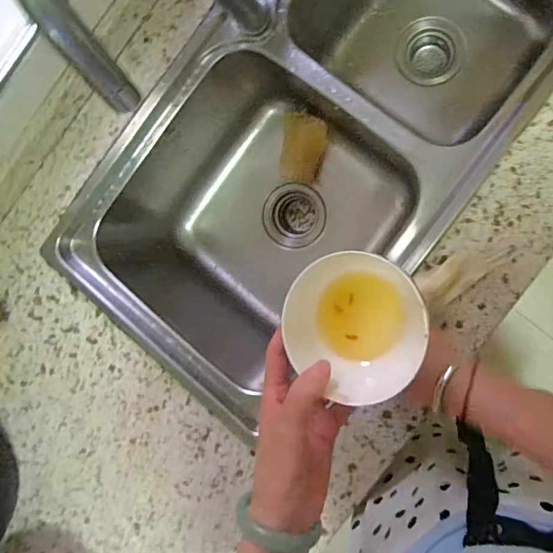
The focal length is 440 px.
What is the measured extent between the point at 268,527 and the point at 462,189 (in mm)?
364

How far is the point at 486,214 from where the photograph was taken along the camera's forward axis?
46.9 centimetres

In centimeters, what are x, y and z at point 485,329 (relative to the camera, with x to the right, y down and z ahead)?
(23.7, 5.6, 48.8)

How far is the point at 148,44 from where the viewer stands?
0.57 metres

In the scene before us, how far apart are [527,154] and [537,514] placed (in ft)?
1.13

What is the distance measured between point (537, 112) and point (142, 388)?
582 millimetres

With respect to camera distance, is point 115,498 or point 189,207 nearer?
point 115,498

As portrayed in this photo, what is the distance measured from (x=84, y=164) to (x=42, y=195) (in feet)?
0.23

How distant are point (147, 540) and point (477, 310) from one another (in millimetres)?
491

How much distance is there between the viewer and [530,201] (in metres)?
0.45

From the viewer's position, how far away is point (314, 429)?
1.242ft

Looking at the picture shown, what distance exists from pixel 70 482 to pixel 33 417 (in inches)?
3.76

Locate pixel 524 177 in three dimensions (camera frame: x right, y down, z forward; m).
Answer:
(0.278, -0.111, 0.450)

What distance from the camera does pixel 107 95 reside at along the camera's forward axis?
0.970 ft

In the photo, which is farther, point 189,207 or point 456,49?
point 189,207

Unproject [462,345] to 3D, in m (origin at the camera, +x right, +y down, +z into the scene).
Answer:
(0.213, 0.074, 0.497)

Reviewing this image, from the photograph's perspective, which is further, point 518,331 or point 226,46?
point 518,331

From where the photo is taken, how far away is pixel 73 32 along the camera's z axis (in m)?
0.26

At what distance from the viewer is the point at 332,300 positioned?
40.3cm

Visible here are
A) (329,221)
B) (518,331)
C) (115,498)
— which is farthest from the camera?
(518,331)

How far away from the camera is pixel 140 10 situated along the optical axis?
546 mm

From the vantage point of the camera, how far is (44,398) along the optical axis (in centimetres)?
67.3

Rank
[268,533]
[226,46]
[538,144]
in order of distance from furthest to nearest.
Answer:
1. [226,46]
2. [538,144]
3. [268,533]
